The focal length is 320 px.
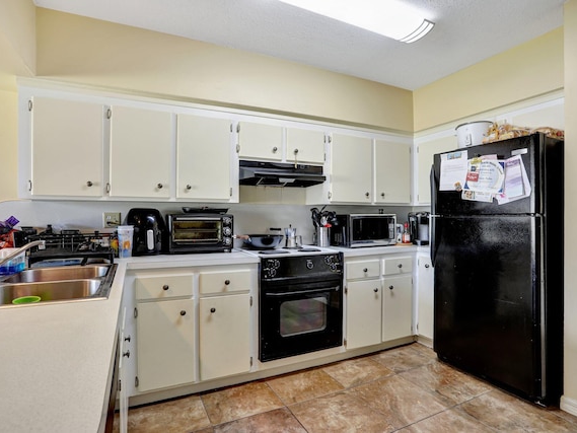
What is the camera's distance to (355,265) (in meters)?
2.78

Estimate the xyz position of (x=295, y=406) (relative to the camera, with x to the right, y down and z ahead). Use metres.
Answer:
(0.05, 1.25, 2.12)

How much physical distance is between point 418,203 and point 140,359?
113 inches

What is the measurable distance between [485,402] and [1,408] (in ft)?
8.51

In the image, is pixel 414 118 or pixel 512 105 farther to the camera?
pixel 414 118

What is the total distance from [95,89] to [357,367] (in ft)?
9.44

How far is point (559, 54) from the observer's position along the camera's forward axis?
231cm

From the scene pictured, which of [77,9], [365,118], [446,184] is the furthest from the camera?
[365,118]

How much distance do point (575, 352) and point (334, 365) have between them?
1.60 m

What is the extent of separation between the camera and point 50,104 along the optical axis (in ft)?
6.67

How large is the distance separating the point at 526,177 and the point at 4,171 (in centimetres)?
354

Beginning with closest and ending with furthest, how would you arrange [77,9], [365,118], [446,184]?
[77,9]
[446,184]
[365,118]

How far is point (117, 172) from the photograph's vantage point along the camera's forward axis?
2.20 meters

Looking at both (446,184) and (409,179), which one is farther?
(409,179)

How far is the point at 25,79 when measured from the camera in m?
1.98

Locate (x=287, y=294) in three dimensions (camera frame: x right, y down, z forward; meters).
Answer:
(-0.01, 0.59, 2.43)

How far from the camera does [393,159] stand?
3332 mm

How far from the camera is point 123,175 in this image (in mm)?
2213

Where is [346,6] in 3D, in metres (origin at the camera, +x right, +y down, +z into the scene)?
(0.35, -1.27, 1.95)

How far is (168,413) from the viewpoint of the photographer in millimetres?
2031

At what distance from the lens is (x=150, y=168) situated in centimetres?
229

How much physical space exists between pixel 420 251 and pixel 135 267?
2.48 metres
